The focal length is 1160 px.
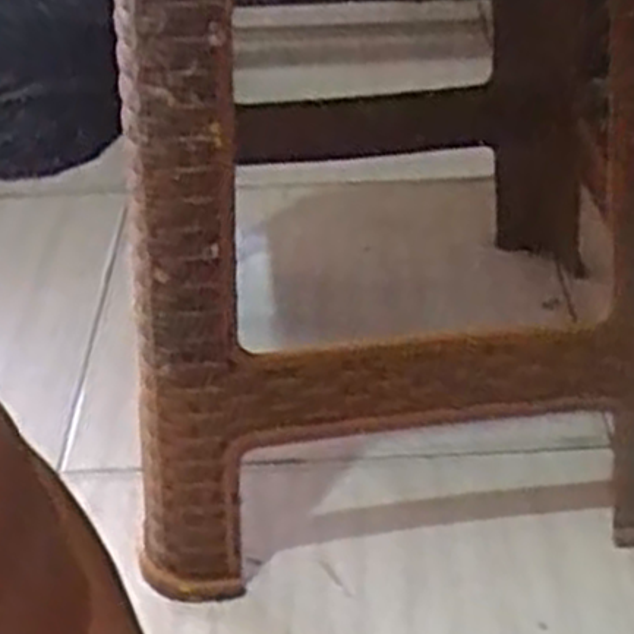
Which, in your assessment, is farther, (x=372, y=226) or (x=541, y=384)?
(x=372, y=226)

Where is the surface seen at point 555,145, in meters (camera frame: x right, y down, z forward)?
(0.182, -0.131, 0.876)

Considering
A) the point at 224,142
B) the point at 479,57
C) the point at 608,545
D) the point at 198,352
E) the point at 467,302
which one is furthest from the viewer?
the point at 479,57

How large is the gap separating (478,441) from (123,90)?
374mm

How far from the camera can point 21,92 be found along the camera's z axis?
1122 mm

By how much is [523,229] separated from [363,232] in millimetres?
153

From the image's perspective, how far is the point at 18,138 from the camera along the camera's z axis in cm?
113.9

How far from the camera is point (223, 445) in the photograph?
679 millimetres

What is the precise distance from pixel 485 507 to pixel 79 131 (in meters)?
0.576

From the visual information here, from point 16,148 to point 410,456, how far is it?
546 mm

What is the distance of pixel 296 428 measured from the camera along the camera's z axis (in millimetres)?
676

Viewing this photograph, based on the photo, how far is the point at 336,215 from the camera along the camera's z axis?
1072 millimetres

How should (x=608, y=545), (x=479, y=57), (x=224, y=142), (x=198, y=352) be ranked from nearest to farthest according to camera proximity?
(x=224, y=142) → (x=198, y=352) → (x=608, y=545) → (x=479, y=57)

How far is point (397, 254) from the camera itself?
1.036 m

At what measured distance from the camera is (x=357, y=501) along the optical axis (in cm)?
79.1

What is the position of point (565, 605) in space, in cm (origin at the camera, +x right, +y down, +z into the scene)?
(15.5, 18.0, 71.8)

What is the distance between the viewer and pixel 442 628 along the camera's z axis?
0.707 metres

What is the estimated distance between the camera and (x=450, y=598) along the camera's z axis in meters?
0.723

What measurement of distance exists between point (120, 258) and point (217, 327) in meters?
0.063

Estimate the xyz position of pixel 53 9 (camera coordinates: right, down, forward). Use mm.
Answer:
(-254, -297, 1143)

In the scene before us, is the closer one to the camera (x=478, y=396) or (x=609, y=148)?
(x=478, y=396)

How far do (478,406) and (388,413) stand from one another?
0.052 meters

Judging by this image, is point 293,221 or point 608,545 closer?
point 608,545
